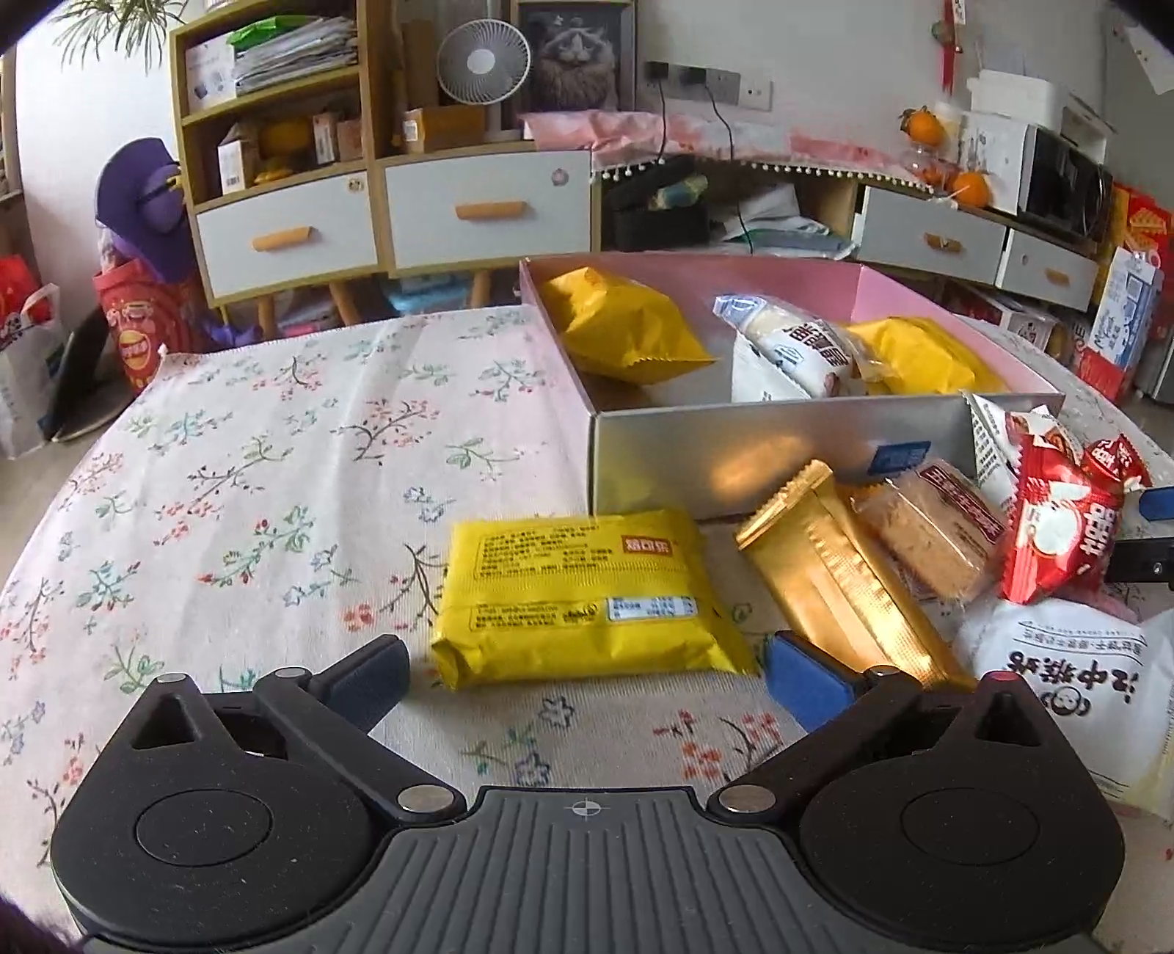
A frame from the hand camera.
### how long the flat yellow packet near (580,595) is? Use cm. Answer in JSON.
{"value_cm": 7.7}

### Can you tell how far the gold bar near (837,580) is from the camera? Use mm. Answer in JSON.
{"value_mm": 146}

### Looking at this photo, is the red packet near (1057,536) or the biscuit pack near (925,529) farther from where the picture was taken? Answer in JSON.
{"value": "biscuit pack"}

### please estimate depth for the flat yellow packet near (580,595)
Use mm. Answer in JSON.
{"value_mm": 142}

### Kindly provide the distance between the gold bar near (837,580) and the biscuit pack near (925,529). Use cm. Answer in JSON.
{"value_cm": 3.2}

